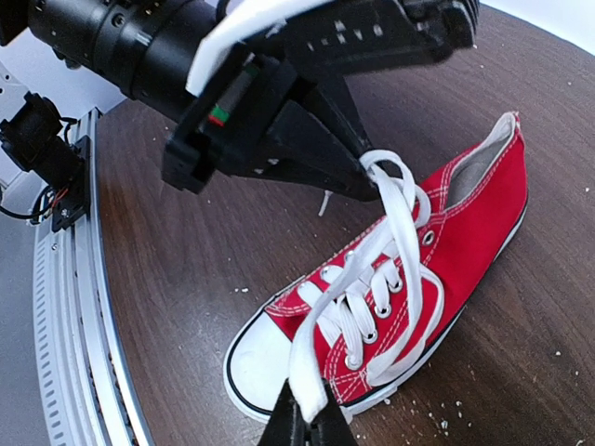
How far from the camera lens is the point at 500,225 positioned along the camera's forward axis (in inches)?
6.70

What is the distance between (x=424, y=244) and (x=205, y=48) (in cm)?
14.5

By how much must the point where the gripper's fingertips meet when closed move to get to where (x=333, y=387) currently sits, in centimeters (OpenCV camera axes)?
(1.4, 3.2, 5.5)

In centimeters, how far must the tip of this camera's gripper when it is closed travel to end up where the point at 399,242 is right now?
6.3

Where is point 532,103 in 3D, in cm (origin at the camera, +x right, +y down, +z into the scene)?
(25.1, -12.8, 26.5)

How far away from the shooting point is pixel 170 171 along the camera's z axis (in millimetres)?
122

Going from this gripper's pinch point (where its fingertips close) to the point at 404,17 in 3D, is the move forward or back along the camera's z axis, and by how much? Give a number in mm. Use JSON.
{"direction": "back", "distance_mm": 39}

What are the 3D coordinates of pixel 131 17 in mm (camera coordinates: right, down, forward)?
(-69, -83, 97)

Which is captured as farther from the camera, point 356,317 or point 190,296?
point 190,296

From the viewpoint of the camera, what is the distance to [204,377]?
20.1cm

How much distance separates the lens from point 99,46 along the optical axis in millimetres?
101

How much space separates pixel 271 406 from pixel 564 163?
0.310 meters

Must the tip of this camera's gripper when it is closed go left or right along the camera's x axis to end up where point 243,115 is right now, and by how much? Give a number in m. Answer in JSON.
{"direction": "left", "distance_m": 0.023}

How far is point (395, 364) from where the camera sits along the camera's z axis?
0.147 meters

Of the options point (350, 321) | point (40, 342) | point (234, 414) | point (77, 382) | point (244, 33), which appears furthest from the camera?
point (40, 342)

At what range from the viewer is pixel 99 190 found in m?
0.355

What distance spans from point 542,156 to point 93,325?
0.452 metres

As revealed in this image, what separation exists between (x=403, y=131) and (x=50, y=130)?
42.4 centimetres

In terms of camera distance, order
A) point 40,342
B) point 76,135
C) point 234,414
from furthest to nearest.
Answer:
1. point 76,135
2. point 40,342
3. point 234,414

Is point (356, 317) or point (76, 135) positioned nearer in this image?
point (356, 317)

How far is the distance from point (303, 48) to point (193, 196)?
24.9cm

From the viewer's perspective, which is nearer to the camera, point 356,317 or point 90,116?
point 356,317

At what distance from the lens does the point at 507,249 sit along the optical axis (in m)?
0.198

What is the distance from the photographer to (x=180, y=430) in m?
0.181

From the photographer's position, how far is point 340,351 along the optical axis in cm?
15.5

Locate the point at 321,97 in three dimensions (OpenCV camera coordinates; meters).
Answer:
(0.008, -0.054, 0.131)

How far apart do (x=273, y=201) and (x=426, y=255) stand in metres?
0.144
